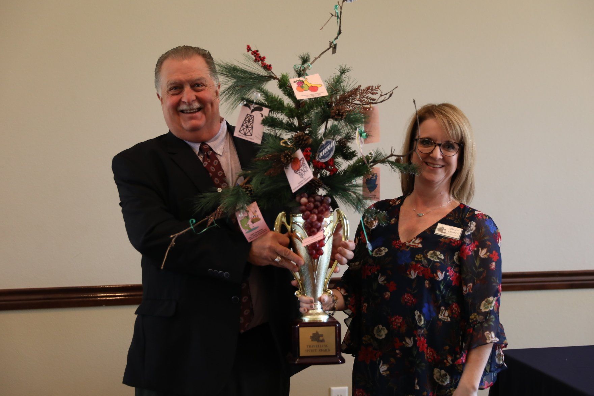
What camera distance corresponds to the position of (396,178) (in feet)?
8.96

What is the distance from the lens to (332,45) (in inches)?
59.9

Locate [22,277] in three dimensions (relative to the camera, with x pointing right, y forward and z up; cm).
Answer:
(-127, 244, -37)

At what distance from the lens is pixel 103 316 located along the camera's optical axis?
250 cm

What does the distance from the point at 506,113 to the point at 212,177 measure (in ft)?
6.33

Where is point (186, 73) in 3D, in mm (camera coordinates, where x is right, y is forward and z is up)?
(-326, 1548, 367)

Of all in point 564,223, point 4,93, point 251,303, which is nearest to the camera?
point 251,303

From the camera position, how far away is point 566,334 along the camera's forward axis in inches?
115

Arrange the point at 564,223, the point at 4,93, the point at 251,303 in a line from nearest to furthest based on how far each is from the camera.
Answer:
the point at 251,303
the point at 4,93
the point at 564,223

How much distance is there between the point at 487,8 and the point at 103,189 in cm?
220

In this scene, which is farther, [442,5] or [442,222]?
[442,5]

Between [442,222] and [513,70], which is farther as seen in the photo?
[513,70]

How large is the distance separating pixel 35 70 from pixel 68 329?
1219mm

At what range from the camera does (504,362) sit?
207cm

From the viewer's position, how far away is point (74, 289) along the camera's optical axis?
2466 millimetres

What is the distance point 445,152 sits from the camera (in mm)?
1559

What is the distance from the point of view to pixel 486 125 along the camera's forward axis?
282cm

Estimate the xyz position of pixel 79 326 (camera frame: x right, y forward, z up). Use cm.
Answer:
(-103, 248, -61)

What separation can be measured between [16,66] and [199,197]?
1.52 m

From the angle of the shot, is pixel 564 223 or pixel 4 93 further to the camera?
pixel 564 223

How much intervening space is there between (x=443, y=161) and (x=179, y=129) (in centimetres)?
80

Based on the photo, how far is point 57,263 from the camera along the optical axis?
2.47 metres

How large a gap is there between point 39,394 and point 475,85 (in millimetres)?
2668
